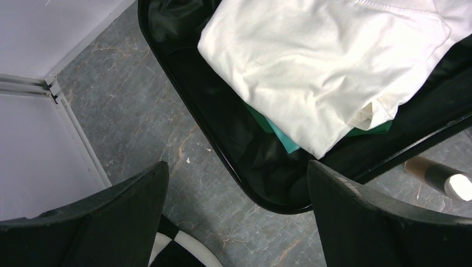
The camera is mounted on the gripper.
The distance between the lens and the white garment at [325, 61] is 11 in.
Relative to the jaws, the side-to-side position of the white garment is 4 in right.
